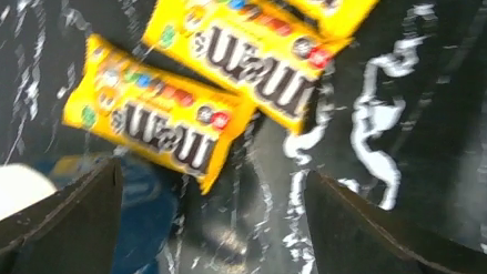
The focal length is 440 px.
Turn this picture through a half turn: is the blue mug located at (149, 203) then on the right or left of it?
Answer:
right
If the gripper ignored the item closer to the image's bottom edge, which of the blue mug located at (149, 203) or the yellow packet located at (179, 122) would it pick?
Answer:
the yellow packet
